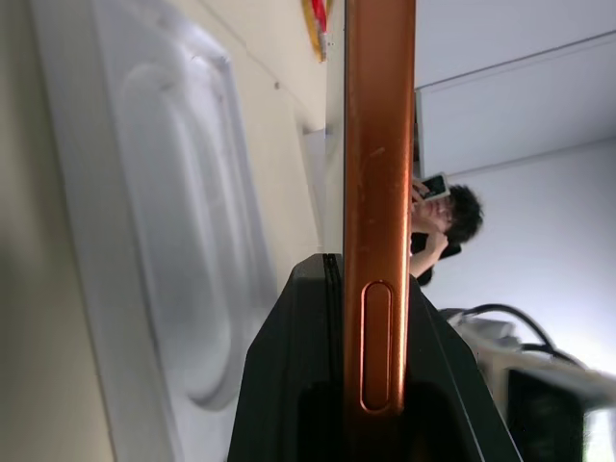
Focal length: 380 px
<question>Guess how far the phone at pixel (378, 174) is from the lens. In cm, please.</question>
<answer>5.7</answer>
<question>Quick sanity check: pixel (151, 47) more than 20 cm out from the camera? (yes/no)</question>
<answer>No</answer>
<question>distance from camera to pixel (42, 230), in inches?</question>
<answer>3.8</answer>
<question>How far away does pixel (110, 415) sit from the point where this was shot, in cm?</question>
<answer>10.5</answer>
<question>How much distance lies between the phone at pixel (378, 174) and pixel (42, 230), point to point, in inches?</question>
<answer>3.5</answer>
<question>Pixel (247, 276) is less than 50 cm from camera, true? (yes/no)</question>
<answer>Yes</answer>
